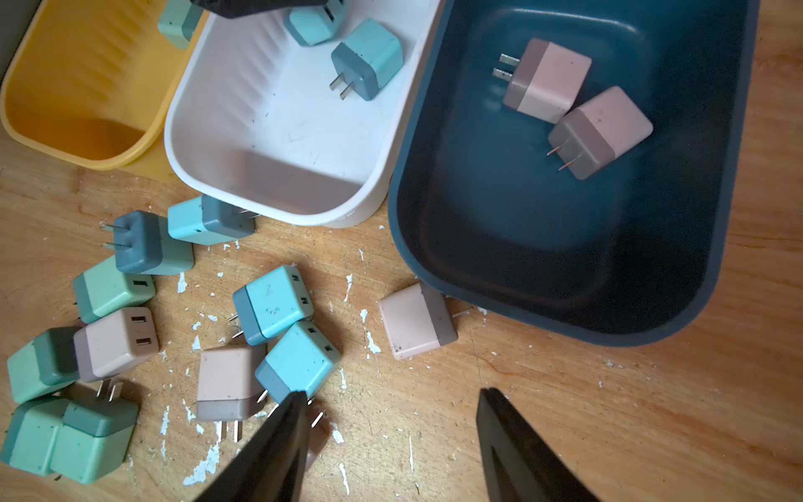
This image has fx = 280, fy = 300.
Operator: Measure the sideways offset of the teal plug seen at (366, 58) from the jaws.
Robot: 23 millimeters left.
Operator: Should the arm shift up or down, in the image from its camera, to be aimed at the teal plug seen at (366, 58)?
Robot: Up.
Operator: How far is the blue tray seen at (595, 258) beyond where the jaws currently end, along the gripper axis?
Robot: ~113 millimeters.
